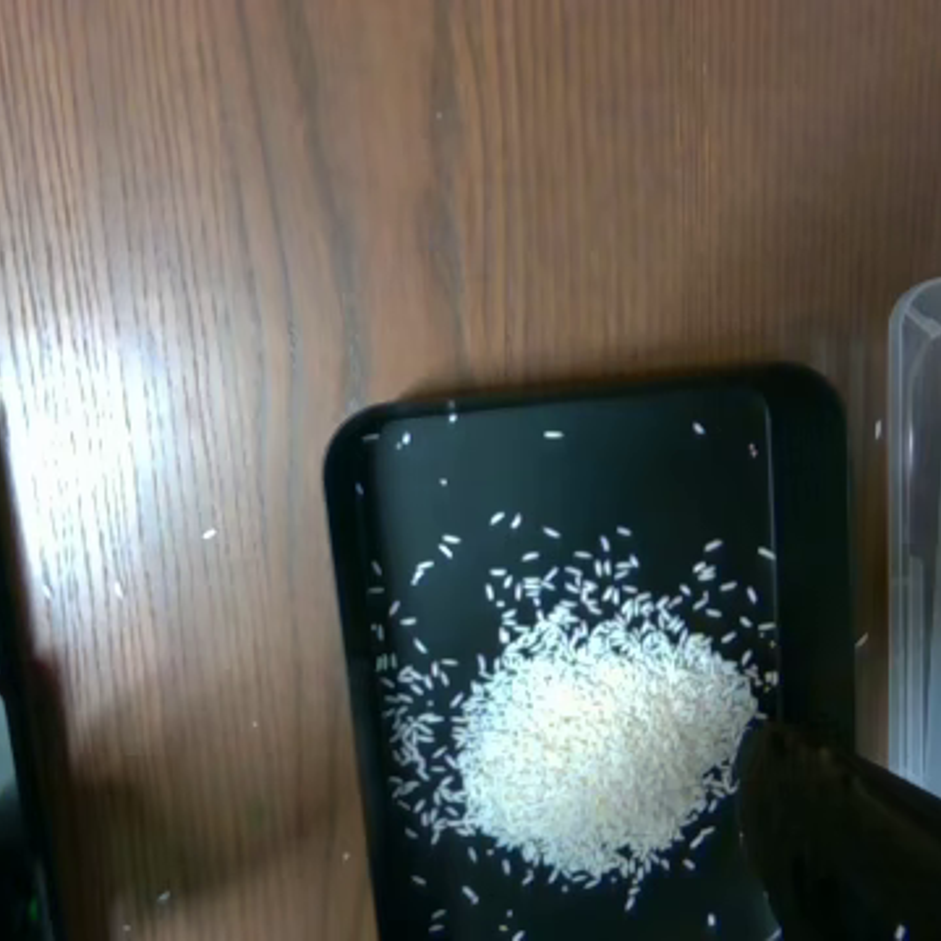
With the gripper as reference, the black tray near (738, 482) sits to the right.
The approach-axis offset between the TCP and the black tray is 0.24 m.
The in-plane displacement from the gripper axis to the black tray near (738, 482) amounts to 0.16 m to the right and 0.08 m down.
